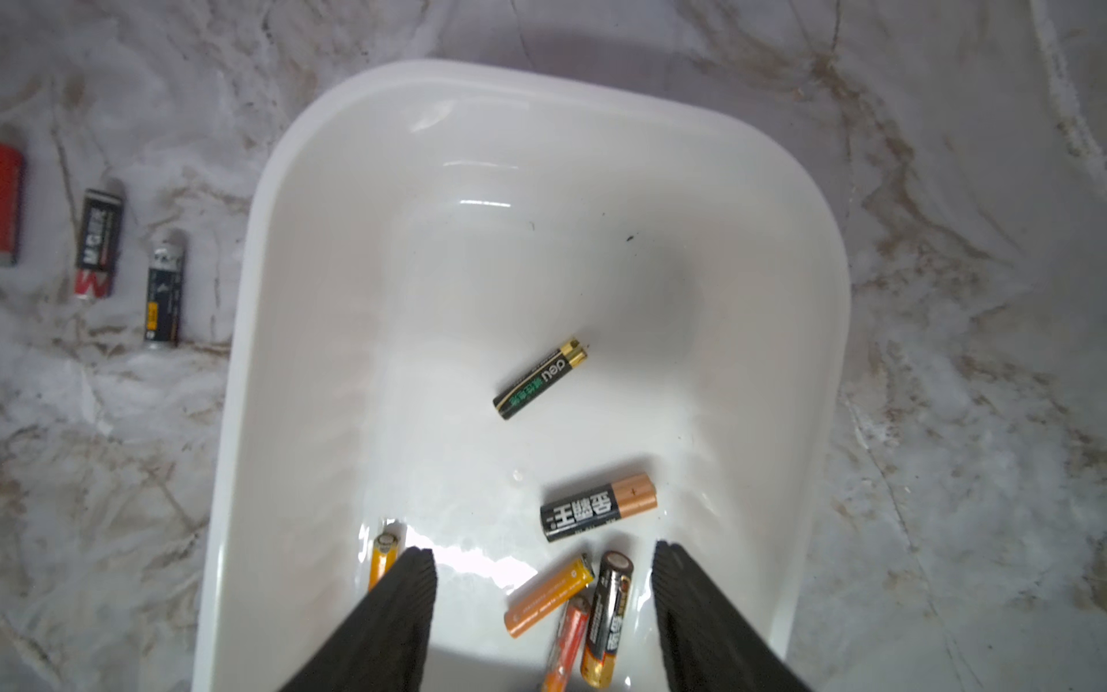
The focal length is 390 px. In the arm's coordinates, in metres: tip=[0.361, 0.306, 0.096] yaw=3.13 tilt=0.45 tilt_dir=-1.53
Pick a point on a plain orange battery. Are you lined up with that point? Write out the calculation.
Plain orange battery: at (548, 595)
Spot straight below the gripper: (552, 465)
Error right in the image ≈ -0.001 m
Error up in the image ≈ -0.052 m
Image right, in the arm's axes = (cos(yaw), sin(yaw)) = (cos(3.13), sin(3.13)) = (-1.000, 0.012)
Image up, in the arm's axes = (-sin(yaw), cos(yaw)) = (-0.012, -1.000)
Move = error right × image right + error up × image up = -0.001 × (-1.000, 0.012) + (-0.052) × (-0.012, -1.000) = (0.002, 0.052) m
Target = tip + move = (0.361, 0.306) + (0.002, 0.052) = (0.363, 0.358) m
Length of the move = √(0.002² + 0.052²) = 0.052 m
Lined up (within 0.02 m)? 0.052 ≥ 0.02, so no
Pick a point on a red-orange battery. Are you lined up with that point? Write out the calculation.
Red-orange battery: at (565, 645)
Spot straight below the gripper: (552, 465)
Error right in the image ≈ 0.006 m
Error up in the image ≈ -0.072 m
Image right, in the arm's axes = (cos(yaw), sin(yaw)) = (cos(3.13), sin(3.13)) = (-1.000, 0.012)
Image up, in the arm's axes = (-sin(yaw), cos(yaw)) = (-0.012, -1.000)
Move = error right × image right + error up × image up = 0.006 × (-1.000, 0.012) + (-0.072) × (-0.012, -1.000) = (-0.005, 0.072) m
Target = tip + move = (0.361, 0.306) + (-0.005, 0.072) = (0.356, 0.378) m
Length of the move = √((-0.005)² + 0.072²) = 0.072 m
Lined up (within 0.02 m)? 0.072 ≥ 0.02, so no
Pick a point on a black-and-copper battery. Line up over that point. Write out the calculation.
Black-and-copper battery: at (598, 507)
Spot straight below the gripper: (552, 465)
Error right in the image ≈ 0.019 m
Error up in the image ≈ -0.015 m
Image right, in the arm's axes = (cos(yaw), sin(yaw)) = (cos(3.13), sin(3.13)) = (-1.000, 0.012)
Image up, in the arm's axes = (-sin(yaw), cos(yaw)) = (-0.012, -1.000)
Move = error right × image right + error up × image up = 0.019 × (-1.000, 0.012) + (-0.015) × (-0.012, -1.000) = (-0.019, 0.015) m
Target = tip + move = (0.361, 0.306) + (-0.019, 0.015) = (0.342, 0.321) m
Length of the move = √((-0.019)² + 0.015²) = 0.024 m
Lined up already (within 0.02 m)? 0.024 ≥ 0.02, so no
